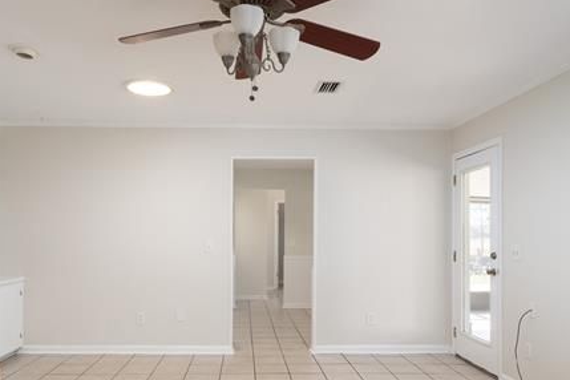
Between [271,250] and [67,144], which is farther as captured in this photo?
[271,250]

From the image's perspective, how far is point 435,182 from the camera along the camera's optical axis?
4.83 m

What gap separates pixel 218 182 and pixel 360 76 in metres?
1.95

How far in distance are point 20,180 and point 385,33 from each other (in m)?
3.85

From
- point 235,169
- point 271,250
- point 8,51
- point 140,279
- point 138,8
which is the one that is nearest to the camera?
point 138,8

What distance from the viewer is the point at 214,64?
2.96 meters

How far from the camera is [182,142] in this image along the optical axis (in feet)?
15.0

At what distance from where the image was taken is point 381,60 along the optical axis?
299cm

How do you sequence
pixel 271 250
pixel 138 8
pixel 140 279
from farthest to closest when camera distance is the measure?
1. pixel 271 250
2. pixel 140 279
3. pixel 138 8

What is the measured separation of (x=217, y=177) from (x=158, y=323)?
165cm

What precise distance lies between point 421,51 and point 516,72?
0.89 meters

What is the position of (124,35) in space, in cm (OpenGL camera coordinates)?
(-92, 87, -251)

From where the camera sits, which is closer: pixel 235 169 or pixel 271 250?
pixel 235 169

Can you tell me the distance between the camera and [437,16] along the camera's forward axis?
2417mm

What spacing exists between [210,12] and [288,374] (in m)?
3.05

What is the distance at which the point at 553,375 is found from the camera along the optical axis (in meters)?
3.16

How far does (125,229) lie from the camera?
14.6ft

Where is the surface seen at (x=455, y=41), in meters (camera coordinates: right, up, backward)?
(0.99, 0.86, -2.74)

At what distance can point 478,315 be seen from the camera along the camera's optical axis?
427cm

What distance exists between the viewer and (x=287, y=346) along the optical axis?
4856mm

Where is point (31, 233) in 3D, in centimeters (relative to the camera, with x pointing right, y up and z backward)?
(-265, -45, -433)

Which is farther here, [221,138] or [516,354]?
[221,138]

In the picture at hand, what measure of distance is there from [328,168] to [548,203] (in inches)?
80.0
